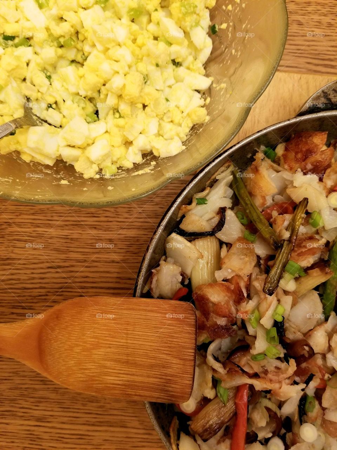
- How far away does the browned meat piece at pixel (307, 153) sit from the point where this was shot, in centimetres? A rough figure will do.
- 33 centimeters from the camera.
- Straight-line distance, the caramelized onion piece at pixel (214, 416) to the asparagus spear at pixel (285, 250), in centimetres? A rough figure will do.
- 12 centimeters
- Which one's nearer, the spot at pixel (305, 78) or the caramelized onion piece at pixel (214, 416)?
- I'd say the caramelized onion piece at pixel (214, 416).
